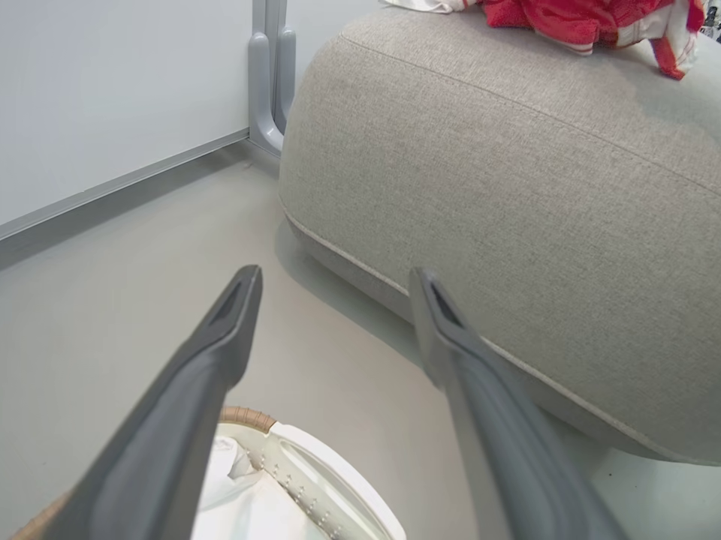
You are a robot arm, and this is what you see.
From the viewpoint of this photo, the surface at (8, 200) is 39 cm away.
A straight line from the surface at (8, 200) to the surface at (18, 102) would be 12 cm long.
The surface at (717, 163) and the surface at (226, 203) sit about 60 cm from each other.
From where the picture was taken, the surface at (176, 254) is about 52 cm away.
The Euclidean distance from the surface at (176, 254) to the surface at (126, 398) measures 22 cm.
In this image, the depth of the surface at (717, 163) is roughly 27 cm.
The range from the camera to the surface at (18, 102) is 34 cm.
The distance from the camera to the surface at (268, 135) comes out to 66 cm.
